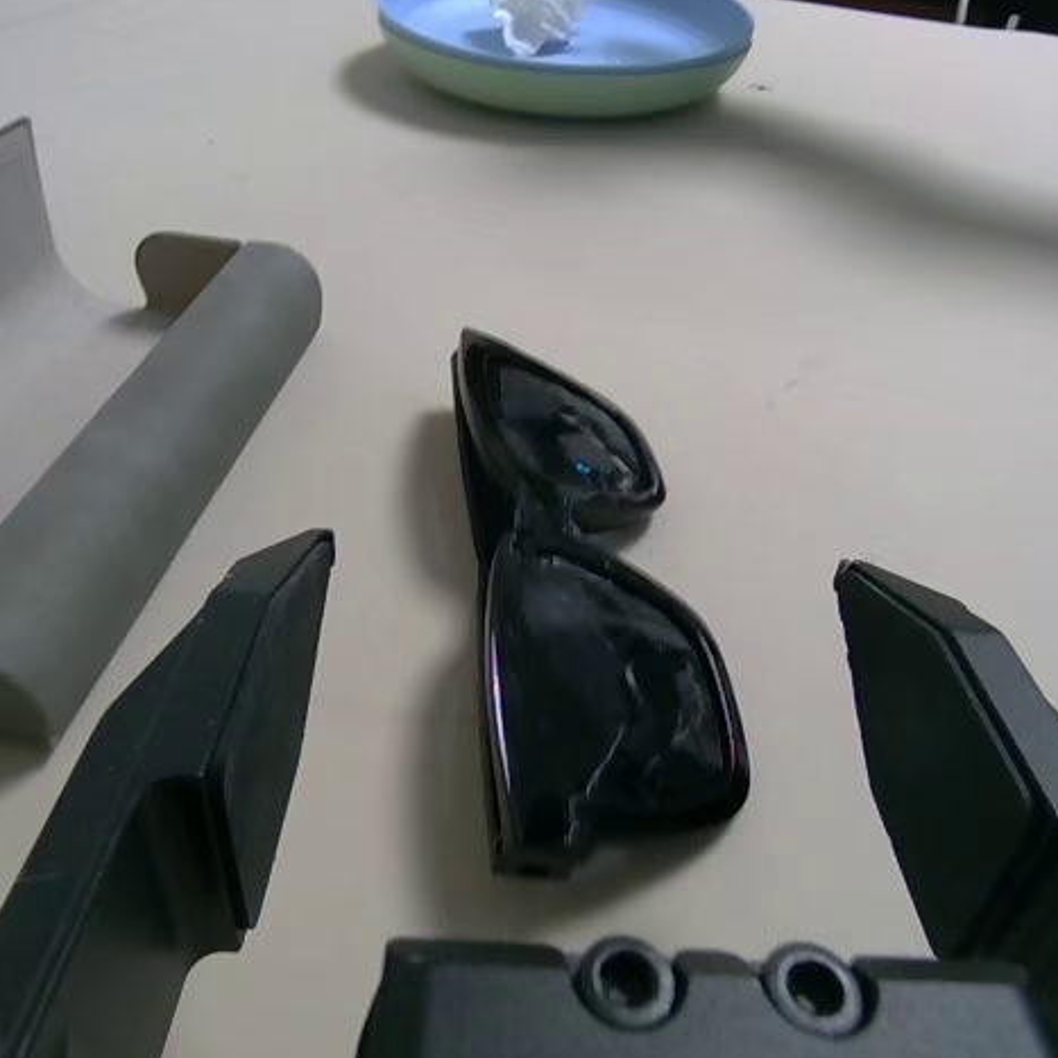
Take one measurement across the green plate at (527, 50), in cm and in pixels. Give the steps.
True span ≈ 17.2 cm
Edges: (395, 50), (748, 50)
Span in pixels = 748 - 395 = 353 px
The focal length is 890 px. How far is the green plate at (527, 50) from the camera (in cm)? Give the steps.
Distance from the camera = focal length · true span / span in pixels = 890 · 17.2 / 353 = 43.4 cm
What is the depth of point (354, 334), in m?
0.283
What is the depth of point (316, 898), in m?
0.152
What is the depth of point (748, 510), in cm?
23.0
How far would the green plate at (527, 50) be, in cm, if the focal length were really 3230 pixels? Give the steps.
Distance from the camera = focal length · true span / span in pixels = 3230 · 17.2 / 353 = 157.4 cm
